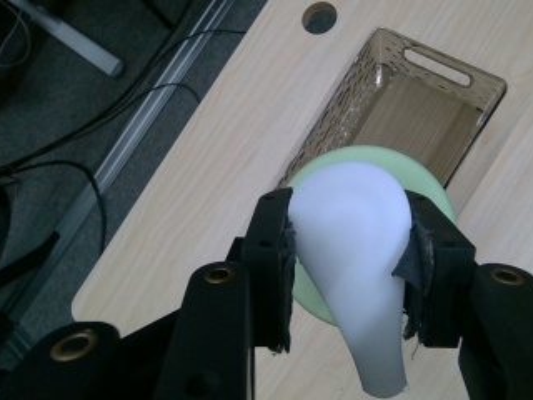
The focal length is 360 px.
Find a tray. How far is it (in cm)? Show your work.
Pixel: (413, 102)
Edge pixels: (333, 96), (454, 170)
Size in pixels = √((454 - 333)² + (170 - 96)²) = 142 px
Physical size ≈ 16.8 cm
Distance from the camera = focal length · physical size / size in pixels = 360 · 16.8 / 142 = 42.6 cm
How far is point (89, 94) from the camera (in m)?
1.327
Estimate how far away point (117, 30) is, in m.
1.328
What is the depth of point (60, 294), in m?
1.256
